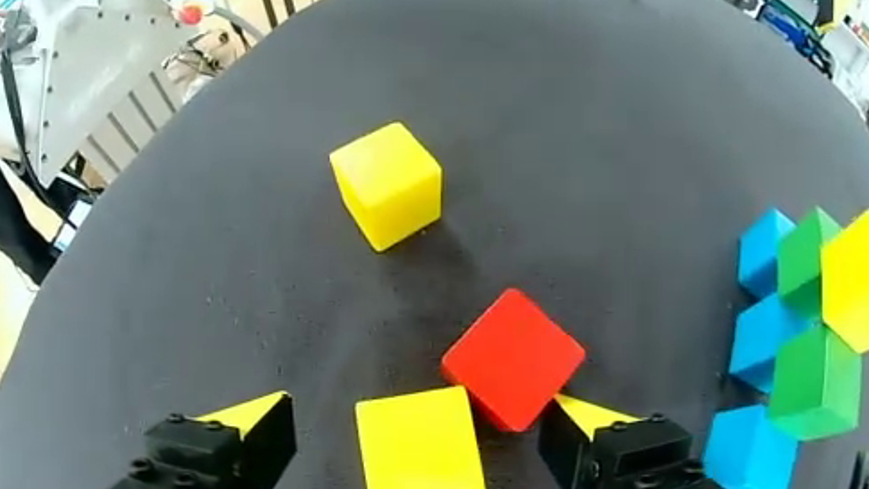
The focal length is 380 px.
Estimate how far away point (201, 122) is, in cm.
18.4
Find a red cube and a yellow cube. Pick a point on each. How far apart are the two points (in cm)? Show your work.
Red cube: at (513, 359), depth ~ 9.5 cm
Yellow cube: at (389, 178), depth ~ 12.1 cm
Difference across the image ~ 6.3 cm
Depth difference = 12.1 - 9.5 = 2.6 cm
Total distance = sqrt(difference across the image**2 + depth difference**2) = sqrt(6.3**2 + 2.6**2) = 6.8 cm
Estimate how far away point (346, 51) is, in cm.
20.5
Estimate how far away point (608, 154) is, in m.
0.162
